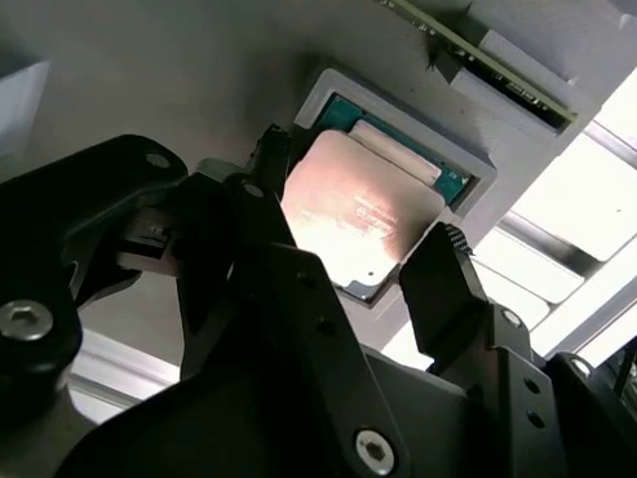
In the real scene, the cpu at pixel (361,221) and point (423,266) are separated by 22 millimetres, point to point.
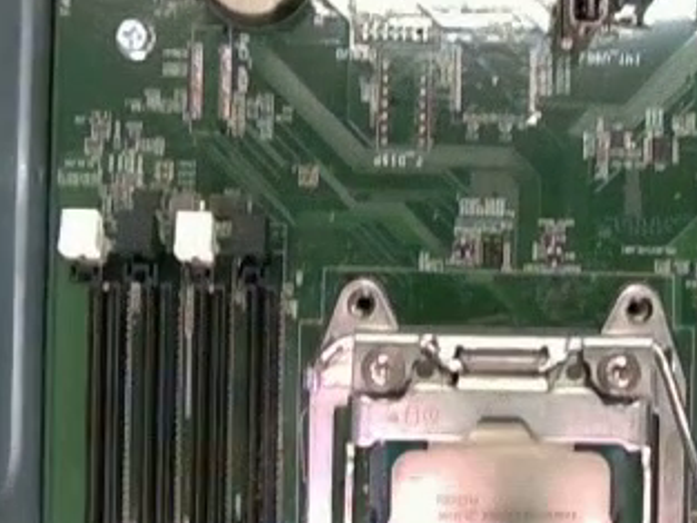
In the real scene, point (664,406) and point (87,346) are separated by 115 millimetres, point to point.
